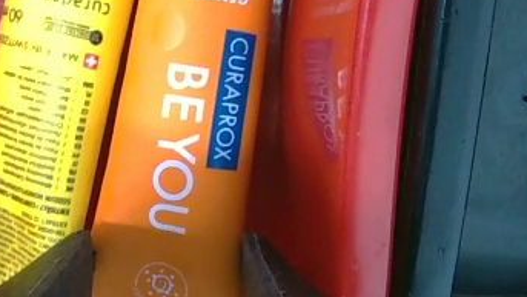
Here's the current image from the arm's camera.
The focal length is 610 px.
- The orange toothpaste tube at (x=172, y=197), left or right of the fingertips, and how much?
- Right by 0.002m
